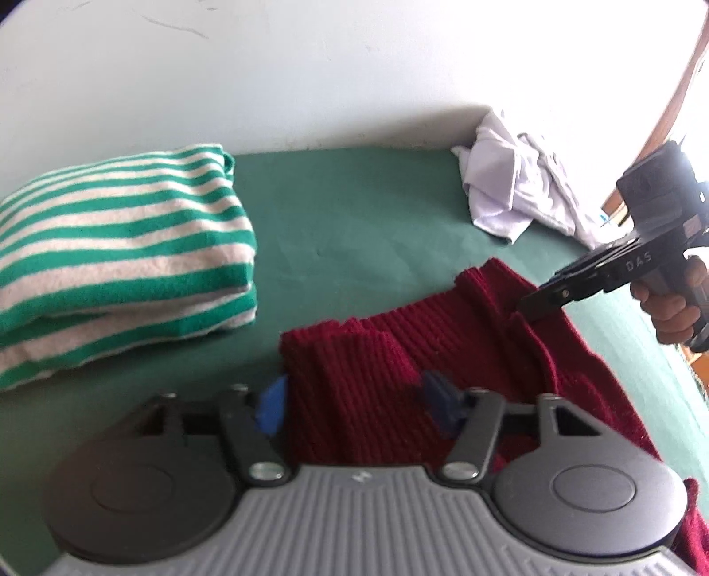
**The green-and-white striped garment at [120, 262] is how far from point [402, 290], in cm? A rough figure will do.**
17 cm

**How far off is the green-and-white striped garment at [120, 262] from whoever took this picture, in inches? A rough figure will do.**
4 in

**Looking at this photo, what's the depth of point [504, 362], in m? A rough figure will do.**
0.18 m

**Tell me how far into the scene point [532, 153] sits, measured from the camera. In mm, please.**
370 mm

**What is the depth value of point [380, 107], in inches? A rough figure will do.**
13 in

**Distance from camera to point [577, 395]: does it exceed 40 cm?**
no

